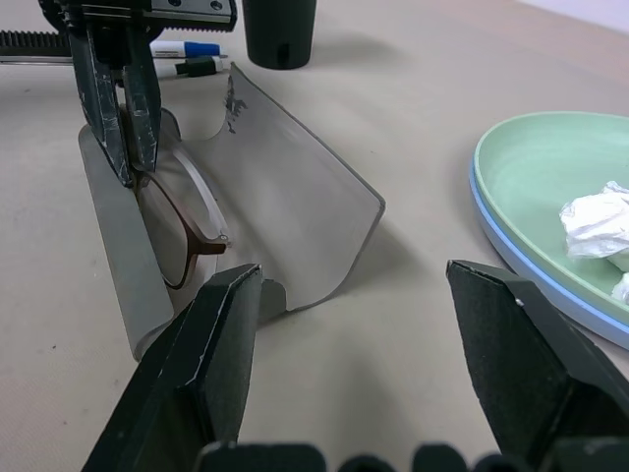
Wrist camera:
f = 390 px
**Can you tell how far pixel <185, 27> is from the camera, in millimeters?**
188

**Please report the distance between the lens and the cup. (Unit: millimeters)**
279

